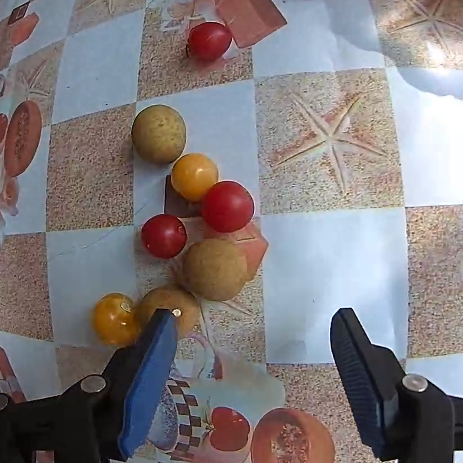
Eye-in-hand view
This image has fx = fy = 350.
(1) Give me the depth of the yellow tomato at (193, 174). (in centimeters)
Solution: 14.0 centimeters
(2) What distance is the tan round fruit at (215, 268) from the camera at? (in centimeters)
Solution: 13.1 centimeters
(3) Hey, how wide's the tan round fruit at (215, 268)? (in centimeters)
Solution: 2.6 centimeters
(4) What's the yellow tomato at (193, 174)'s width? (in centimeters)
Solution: 2.0 centimeters
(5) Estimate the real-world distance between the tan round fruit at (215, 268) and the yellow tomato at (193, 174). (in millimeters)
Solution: 40 millimeters
